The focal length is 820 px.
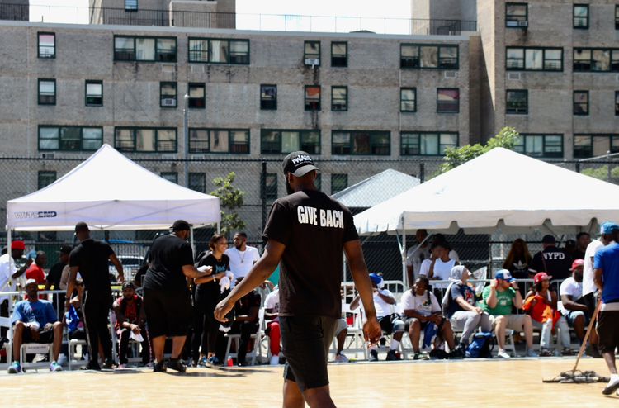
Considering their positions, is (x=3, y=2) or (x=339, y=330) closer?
(x=339, y=330)

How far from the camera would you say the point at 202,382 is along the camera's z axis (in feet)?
31.0

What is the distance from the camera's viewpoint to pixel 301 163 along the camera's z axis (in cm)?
505

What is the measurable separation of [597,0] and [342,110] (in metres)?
16.7

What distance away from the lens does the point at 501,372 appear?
10188 mm

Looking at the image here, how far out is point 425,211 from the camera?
42.0 feet

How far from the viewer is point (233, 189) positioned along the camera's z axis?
40.4 meters

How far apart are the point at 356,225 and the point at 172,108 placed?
3172 centimetres

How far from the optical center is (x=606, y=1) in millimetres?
48594

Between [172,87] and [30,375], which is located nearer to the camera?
[30,375]

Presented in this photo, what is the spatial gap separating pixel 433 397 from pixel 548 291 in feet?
16.8

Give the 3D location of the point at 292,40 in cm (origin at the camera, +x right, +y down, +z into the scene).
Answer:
(-96, -927, 4622)

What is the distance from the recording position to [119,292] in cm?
1341

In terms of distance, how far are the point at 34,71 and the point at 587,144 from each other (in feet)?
104

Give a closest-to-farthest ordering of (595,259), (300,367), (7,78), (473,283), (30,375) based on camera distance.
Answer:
1. (300,367)
2. (595,259)
3. (30,375)
4. (473,283)
5. (7,78)

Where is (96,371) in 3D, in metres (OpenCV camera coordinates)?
(-2.79, 2.19, 10.73)

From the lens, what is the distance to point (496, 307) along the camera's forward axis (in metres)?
12.3

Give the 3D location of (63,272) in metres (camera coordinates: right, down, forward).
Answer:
(-3.63, 1.01, 12.07)

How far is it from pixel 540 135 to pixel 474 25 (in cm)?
873

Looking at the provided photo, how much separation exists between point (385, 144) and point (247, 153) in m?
7.93

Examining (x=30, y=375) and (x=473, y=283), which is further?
(x=473, y=283)

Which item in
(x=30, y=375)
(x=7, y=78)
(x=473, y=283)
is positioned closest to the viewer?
(x=30, y=375)

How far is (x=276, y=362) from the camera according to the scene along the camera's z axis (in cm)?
1154
